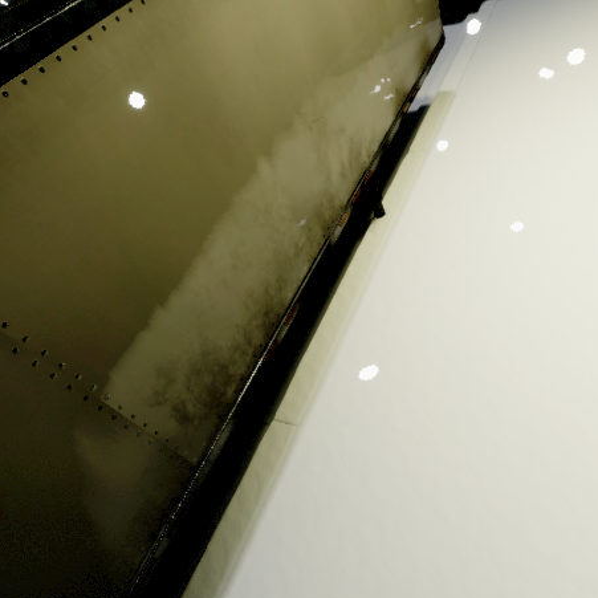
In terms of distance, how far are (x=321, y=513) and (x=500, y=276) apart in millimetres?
3121

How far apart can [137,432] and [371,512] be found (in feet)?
6.74

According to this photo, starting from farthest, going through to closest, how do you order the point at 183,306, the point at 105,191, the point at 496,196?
the point at 496,196
the point at 183,306
the point at 105,191

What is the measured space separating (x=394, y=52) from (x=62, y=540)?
20.3 feet

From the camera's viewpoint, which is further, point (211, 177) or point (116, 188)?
point (211, 177)

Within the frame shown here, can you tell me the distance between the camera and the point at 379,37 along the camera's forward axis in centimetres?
527

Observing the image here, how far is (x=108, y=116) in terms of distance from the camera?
254 centimetres

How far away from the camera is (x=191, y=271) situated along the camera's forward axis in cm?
310

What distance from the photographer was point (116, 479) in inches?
106

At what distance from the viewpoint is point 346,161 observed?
4821mm

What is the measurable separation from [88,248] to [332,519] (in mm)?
2878

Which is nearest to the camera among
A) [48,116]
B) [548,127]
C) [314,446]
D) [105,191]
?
[48,116]

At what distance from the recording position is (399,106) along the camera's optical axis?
19.4 feet

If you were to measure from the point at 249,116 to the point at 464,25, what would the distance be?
9.56m

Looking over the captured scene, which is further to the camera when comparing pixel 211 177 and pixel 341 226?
pixel 341 226

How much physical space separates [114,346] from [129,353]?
0.11m

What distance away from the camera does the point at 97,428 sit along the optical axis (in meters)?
2.58

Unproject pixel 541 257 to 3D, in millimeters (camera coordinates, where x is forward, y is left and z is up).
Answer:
(4579, -2680, 443)

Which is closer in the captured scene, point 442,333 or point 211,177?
point 211,177

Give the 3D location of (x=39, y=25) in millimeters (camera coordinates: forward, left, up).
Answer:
(2211, 1269, 1335)

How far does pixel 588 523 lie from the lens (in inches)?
112

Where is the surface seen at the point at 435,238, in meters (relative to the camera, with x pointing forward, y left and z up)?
(5.47, -1.78, 0.78)

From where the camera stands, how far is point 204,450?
10.9ft
